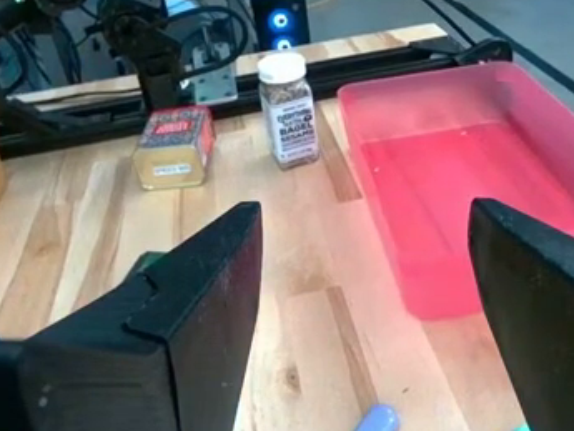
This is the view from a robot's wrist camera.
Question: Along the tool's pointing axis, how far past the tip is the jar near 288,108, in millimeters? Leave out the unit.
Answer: 406

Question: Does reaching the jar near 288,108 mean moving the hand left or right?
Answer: left

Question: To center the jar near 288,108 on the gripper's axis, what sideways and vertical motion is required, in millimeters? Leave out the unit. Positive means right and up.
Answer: -50, -97

